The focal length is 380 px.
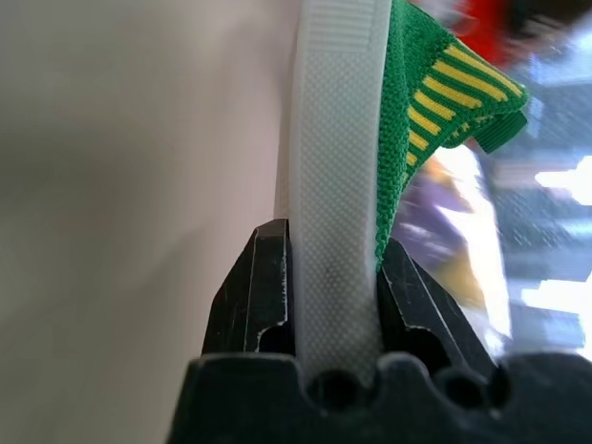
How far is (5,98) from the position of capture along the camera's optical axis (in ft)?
0.299

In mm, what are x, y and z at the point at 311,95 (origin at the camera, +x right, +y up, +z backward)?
(3, 24, -72)

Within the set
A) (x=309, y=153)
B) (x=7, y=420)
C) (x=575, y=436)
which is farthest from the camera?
(x=7, y=420)

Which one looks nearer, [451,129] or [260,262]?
[260,262]

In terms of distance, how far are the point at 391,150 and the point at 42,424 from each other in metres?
0.120

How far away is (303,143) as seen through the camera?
0.072m

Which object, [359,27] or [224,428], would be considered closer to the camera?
[224,428]

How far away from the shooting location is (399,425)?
0.169 feet

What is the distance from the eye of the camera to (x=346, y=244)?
2.68 inches

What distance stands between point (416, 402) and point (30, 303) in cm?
10.1

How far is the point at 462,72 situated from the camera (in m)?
0.097

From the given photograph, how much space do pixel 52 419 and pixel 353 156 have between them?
0.115 meters

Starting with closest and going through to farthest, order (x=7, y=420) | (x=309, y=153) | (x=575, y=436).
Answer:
(x=575, y=436) < (x=309, y=153) < (x=7, y=420)

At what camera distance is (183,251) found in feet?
0.480

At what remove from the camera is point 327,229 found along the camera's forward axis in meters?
0.069

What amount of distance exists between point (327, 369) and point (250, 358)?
0.56 inches

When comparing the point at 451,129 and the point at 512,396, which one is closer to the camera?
the point at 512,396

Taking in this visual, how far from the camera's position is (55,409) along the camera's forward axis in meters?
0.109

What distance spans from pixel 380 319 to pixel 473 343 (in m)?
0.015

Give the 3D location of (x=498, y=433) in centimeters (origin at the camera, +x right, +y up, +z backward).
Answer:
(2.7, -2.8, -5.0)

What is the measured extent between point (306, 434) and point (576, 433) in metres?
0.036

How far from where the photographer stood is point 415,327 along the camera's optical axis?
6.1 centimetres

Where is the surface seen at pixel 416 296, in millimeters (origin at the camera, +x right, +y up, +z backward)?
(21, -13, -65)
